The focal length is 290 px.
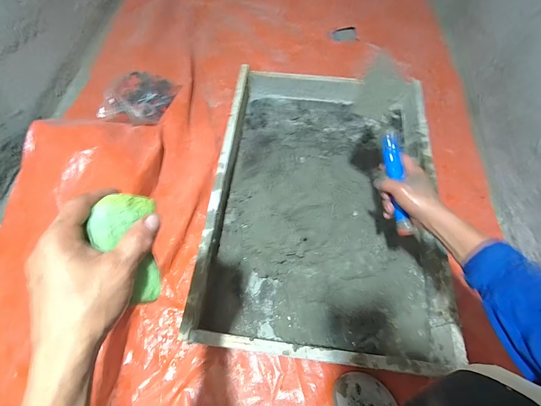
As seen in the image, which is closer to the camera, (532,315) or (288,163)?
(532,315)

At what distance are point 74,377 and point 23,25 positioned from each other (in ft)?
3.28

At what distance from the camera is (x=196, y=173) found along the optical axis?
794 millimetres

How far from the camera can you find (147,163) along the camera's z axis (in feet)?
2.38

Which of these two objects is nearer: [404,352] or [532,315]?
[532,315]

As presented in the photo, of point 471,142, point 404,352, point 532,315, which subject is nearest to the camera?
point 532,315

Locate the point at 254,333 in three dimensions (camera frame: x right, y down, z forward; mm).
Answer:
(-34, 276, 592)

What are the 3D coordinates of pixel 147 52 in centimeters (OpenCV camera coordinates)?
(-41.6, -50.4, 98.6)

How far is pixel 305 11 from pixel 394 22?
332 mm

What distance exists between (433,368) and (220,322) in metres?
0.41

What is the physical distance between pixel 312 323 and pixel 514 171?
24.39 inches

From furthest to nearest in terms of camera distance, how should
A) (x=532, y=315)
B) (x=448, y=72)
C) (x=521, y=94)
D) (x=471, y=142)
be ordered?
(x=448, y=72) → (x=471, y=142) → (x=521, y=94) → (x=532, y=315)

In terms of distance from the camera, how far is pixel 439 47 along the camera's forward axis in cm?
99.8

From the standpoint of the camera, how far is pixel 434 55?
0.99m

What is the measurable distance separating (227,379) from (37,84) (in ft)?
3.10

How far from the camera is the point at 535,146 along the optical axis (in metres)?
0.68

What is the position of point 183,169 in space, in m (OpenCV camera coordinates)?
(-0.246, -0.093, 0.803)

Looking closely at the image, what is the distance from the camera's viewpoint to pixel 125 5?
1076mm

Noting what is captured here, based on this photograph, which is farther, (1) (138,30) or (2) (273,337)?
(1) (138,30)

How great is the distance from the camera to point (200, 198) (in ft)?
2.47

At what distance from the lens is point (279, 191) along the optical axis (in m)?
0.70

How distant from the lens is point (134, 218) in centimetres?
25.0

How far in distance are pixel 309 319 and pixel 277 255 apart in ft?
0.49
